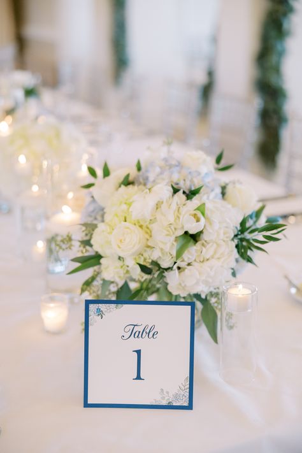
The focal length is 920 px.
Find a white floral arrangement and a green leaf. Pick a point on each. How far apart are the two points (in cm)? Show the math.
White floral arrangement: at (171, 232), depth ≈ 125.7 cm
Green leaf: at (210, 320), depth ≈ 134.2 cm
Gap across the image ≈ 14.1 cm
Depth gap = 134.2 - 125.7 = 8.5 cm
Straight-line distance = sqrt(gap across the image^2 + depth gap^2) = sqrt(14.1^2 + 8.5^2) = 16.5 cm
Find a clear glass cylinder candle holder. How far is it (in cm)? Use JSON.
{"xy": [237, 333], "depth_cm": 127.7}
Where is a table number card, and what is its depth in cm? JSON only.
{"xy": [139, 355], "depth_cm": 124.5}
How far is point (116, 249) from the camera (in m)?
1.27
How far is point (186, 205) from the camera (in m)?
1.26
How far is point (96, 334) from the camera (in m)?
1.24
